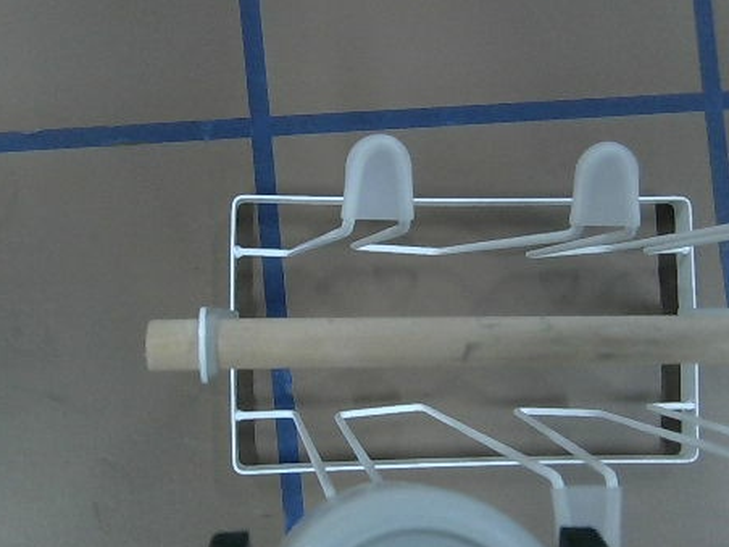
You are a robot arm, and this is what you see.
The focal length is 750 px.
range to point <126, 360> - 14 in
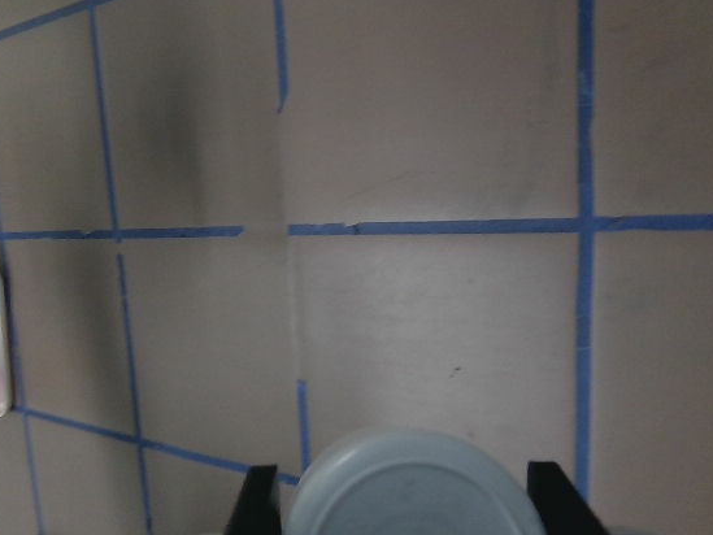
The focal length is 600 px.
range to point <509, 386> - 18 in
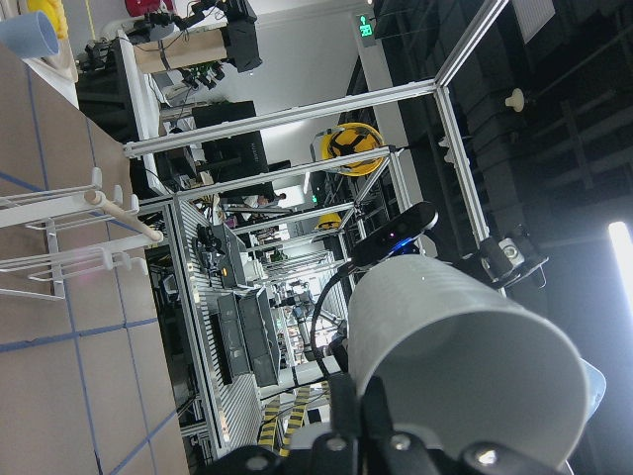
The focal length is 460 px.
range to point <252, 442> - 88 in
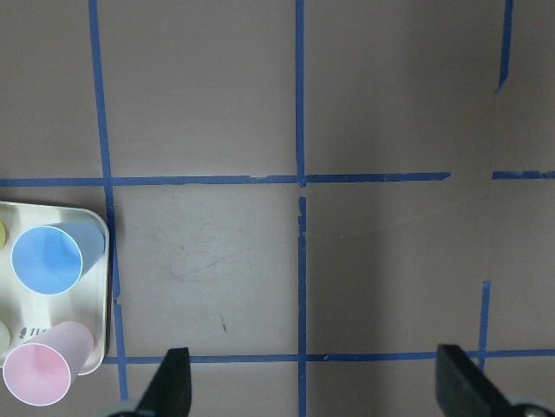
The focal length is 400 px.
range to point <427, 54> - 19 in
